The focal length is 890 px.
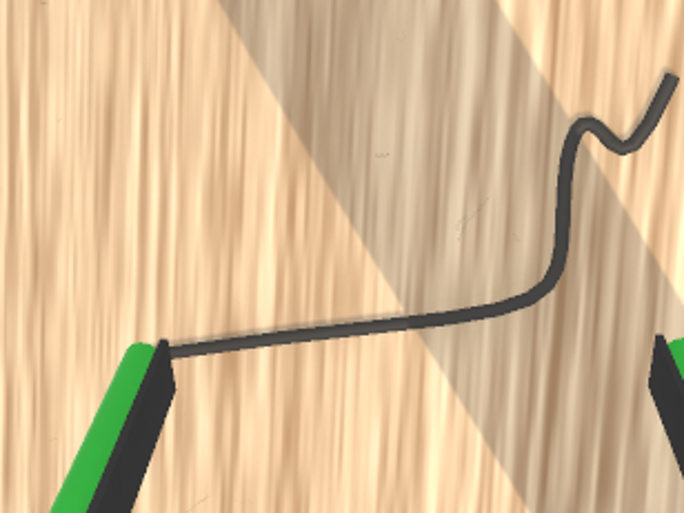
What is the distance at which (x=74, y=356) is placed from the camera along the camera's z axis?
370 mm

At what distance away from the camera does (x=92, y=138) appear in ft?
1.169

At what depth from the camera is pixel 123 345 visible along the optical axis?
36.3cm

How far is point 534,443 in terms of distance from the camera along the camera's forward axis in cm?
31.8

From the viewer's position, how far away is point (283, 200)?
1.102 ft

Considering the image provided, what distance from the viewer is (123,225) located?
35.7 cm
